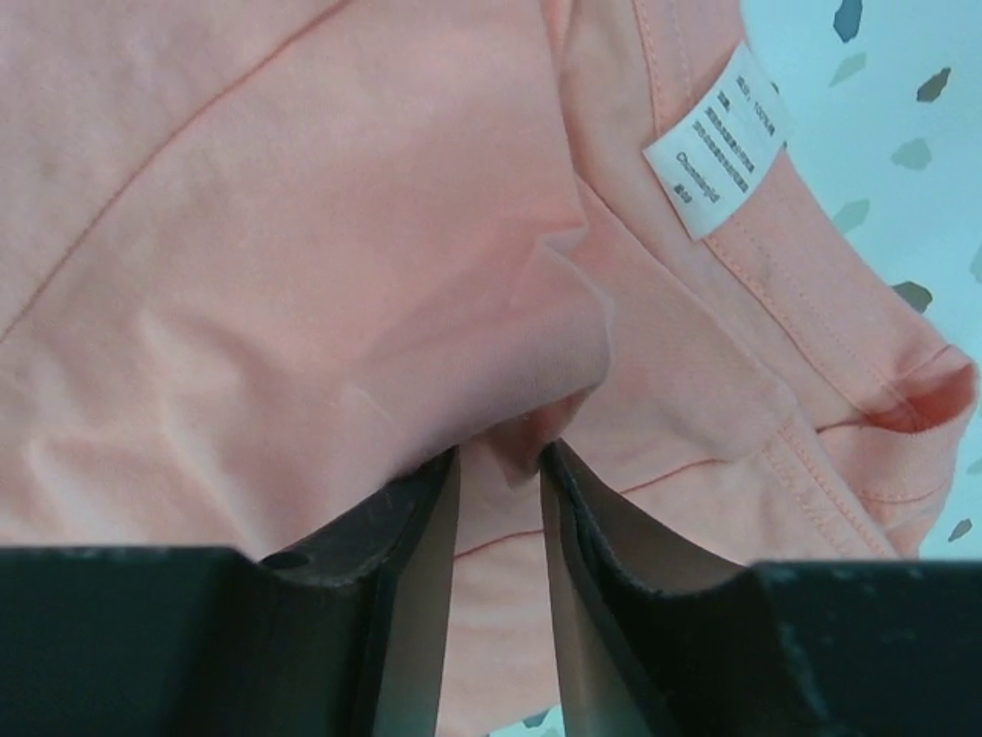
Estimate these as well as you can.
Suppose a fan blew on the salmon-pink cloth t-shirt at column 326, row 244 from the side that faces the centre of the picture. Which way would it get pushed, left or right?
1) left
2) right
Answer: 1) left
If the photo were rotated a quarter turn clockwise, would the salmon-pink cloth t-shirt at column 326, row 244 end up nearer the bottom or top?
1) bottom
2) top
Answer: 2) top
